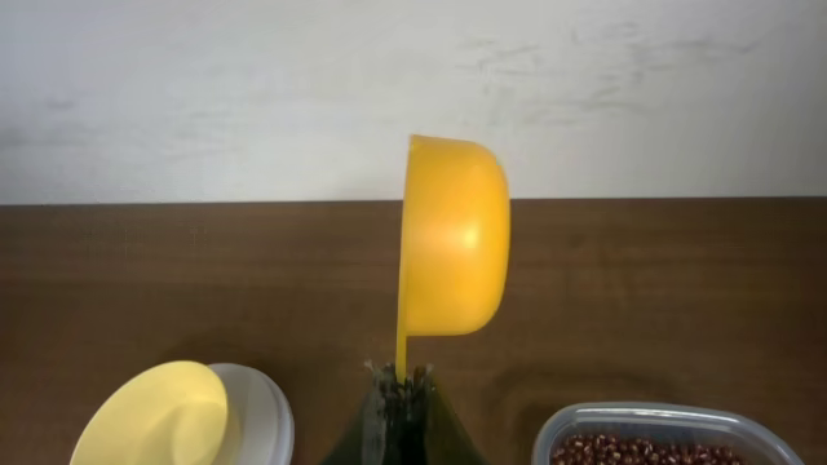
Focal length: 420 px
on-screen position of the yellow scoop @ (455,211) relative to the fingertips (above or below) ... Above
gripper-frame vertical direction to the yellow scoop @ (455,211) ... Up
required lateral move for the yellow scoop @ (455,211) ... Right
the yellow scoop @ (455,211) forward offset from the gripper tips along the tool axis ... 0.6in
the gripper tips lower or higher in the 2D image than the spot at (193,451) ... Higher
